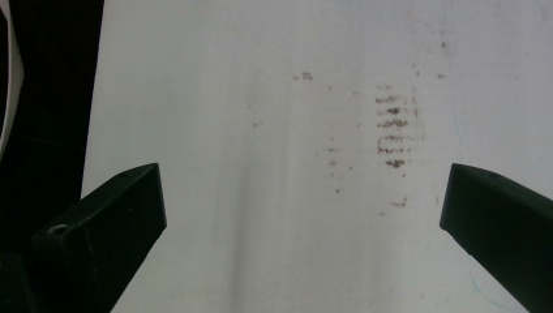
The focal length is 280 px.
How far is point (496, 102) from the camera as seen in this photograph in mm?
259

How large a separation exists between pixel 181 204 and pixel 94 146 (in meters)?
0.075

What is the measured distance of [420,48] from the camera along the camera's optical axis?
25.4cm

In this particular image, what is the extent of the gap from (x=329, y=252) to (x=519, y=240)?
157mm

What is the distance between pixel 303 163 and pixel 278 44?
3.96 inches

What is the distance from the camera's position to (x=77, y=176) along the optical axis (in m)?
0.276

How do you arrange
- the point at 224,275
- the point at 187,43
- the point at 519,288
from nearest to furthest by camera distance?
the point at 519,288, the point at 224,275, the point at 187,43

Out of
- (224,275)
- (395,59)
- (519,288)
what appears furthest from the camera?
(395,59)

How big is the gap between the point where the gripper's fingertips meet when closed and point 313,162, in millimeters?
114

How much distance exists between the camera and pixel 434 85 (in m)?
0.251

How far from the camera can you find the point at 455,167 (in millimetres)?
90

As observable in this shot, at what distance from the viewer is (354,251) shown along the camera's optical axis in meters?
0.219

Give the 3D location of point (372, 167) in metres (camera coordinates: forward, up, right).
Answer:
(0.231, -0.009, 0.079)

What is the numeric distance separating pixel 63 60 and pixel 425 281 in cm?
40.1

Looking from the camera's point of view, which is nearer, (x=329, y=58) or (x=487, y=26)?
(x=329, y=58)

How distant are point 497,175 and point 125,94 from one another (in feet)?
0.738

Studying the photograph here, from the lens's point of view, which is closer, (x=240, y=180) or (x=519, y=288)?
(x=519, y=288)

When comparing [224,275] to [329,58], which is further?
[329,58]

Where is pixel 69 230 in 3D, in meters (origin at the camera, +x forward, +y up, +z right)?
(0.055, -0.014, -0.041)

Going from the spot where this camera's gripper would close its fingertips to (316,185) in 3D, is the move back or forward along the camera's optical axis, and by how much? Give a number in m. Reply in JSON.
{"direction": "forward", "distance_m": 0.110}

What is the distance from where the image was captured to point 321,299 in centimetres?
21.0

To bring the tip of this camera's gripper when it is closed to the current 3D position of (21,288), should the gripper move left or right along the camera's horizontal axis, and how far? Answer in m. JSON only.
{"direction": "left", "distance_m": 0.051}

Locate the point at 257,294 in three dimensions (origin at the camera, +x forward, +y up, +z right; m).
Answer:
(0.204, -0.099, -0.013)

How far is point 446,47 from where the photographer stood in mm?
259

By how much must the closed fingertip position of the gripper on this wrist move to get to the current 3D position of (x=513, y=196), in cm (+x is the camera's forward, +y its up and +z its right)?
(-4.1, -0.2, 5.1)

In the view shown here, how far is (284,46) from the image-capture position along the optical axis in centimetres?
23.5

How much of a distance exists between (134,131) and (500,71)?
12.82 inches
